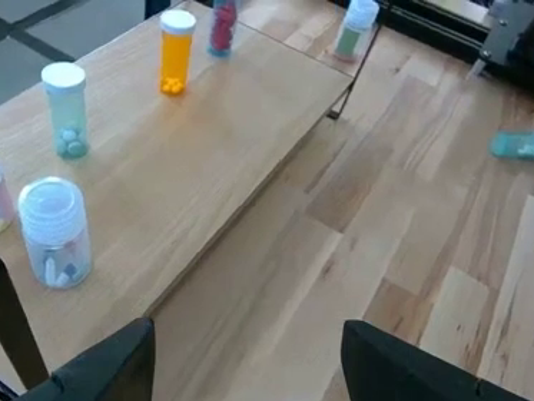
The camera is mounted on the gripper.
Which way should the camera turn, right or left, for the orange bottle at <178, 22> to still be visible after whatever is at the centre of the current view has left the frame?
(A) left
(B) right

A

If this photo were rotated 180 degrees, would the orange bottle at <178, 22> end up left of centre?
(A) no
(B) yes

A

